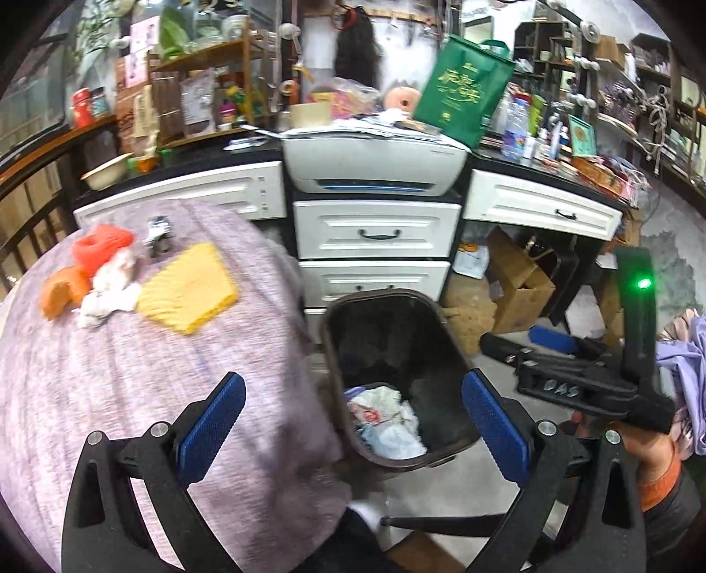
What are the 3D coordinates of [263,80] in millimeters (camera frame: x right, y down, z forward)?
(-296, -705, 641)

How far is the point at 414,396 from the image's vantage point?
22.26 inches

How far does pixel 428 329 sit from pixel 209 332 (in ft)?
1.260

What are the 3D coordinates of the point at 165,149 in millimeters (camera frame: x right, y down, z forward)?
(-607, -472, 617)

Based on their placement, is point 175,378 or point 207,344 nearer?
point 175,378

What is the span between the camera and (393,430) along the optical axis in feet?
1.688

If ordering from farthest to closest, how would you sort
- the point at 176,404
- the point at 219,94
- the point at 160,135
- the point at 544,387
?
the point at 219,94
the point at 160,135
the point at 176,404
the point at 544,387

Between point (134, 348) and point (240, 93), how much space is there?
84.1 cm

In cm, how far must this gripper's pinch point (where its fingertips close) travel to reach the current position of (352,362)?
46.8

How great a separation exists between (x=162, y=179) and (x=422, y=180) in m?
0.667

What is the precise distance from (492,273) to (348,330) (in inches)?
32.86

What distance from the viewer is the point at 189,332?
192 mm

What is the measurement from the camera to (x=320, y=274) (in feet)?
2.512

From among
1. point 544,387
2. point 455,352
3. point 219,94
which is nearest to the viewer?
point 544,387

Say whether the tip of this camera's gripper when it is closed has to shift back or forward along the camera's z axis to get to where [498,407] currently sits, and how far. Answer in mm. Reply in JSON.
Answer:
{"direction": "back", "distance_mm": 52}

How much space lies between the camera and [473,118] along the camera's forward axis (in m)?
0.546

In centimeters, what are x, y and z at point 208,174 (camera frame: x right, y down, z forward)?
(-35.0, -29.1, 53.5)

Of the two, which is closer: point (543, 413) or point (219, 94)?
point (219, 94)

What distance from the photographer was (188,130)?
62.7 centimetres

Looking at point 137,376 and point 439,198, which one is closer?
point 137,376

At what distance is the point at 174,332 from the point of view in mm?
194

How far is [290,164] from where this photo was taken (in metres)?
0.542

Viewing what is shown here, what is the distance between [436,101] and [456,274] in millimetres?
645

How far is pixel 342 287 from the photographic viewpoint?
0.801 metres

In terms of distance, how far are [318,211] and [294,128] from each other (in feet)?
0.726

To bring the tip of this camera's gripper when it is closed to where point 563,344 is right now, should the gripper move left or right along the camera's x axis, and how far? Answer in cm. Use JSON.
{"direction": "right", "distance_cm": 20.1}

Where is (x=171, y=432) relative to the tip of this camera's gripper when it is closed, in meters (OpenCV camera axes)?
(-0.057, 0.008, -0.068)
